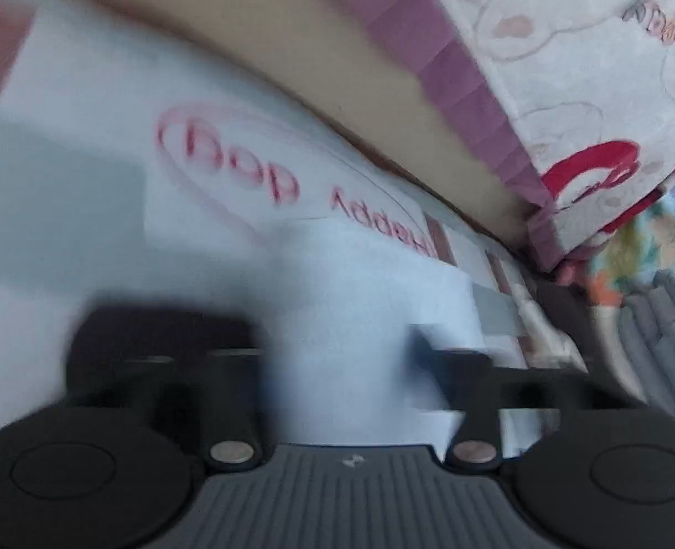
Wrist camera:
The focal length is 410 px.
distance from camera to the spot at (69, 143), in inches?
5.3
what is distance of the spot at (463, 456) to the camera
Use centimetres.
6.4
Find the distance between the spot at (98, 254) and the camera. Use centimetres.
13.2
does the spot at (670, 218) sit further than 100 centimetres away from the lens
Nope
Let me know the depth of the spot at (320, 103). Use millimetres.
306
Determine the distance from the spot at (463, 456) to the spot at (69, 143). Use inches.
6.6
